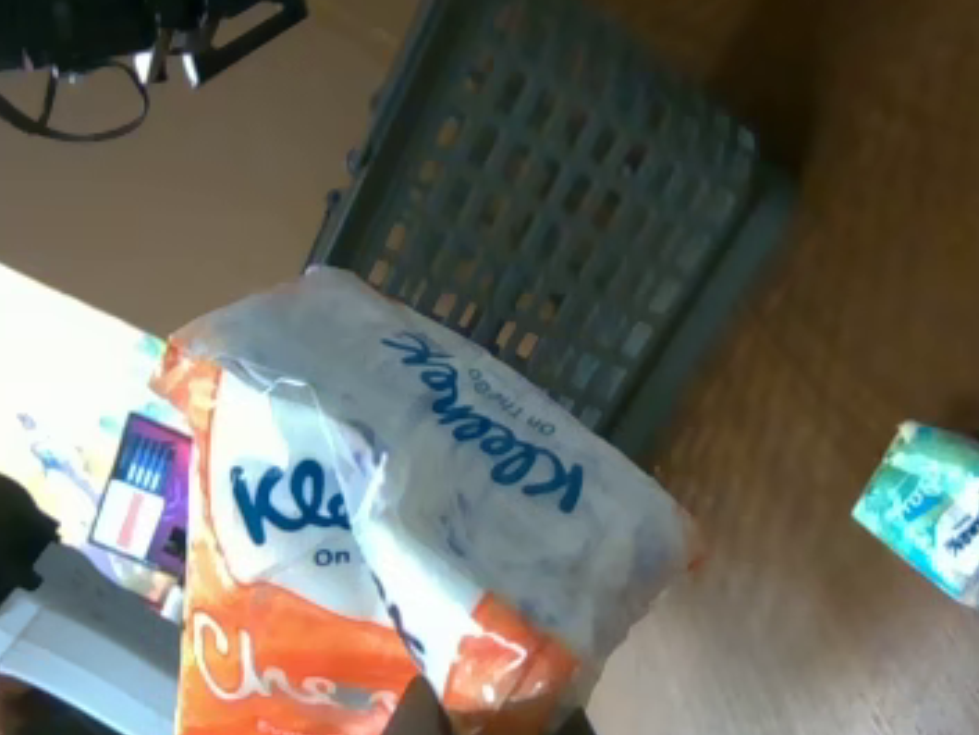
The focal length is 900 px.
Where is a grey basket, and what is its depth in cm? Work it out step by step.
Pixel: (558, 212)
Edge pixels: (393, 80), (741, 292)
Size in the image = √((741 - 393)² + (292 - 80)²) = 407 px
Actual size ≈ 28.3 cm
Depth = focal length × actual size / size in the image = 900 × 28.3 / 407 = 62.6 cm
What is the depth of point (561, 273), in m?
0.62
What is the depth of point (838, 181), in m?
0.58
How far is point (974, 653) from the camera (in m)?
0.34
